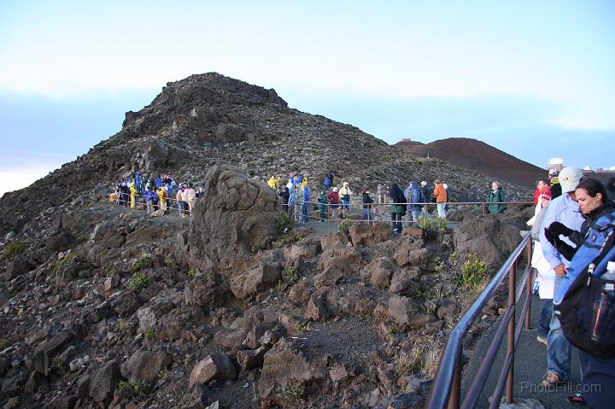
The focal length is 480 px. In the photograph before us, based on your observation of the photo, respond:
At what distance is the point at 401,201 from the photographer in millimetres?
14836

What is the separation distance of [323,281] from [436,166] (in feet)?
119

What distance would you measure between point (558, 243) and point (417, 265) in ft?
22.9

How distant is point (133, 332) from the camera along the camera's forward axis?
42.4ft

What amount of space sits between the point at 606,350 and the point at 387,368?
4977mm

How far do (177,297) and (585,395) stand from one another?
11730 millimetres

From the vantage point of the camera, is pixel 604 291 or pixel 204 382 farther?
pixel 204 382

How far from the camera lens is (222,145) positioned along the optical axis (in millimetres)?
44375

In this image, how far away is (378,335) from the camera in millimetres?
9039

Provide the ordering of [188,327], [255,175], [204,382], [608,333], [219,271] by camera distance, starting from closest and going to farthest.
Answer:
[608,333] → [204,382] → [188,327] → [219,271] → [255,175]

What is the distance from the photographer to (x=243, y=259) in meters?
14.1

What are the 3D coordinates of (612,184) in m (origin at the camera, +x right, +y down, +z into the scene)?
(2.40, -0.16, 3.77)

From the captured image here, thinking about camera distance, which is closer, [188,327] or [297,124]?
[188,327]

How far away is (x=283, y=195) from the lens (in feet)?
68.6

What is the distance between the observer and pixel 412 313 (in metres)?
8.94

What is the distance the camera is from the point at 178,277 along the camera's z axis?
50.2ft

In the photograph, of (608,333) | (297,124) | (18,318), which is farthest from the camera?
(297,124)

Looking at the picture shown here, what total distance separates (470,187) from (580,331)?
37.6m

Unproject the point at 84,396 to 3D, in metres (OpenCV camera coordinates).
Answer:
(-4.93, 4.26, 10.60)

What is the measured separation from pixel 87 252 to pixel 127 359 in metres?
10.6

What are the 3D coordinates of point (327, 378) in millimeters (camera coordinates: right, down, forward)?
(330, 2863, 7859)

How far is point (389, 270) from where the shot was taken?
10.6m

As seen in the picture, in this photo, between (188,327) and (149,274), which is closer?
(188,327)
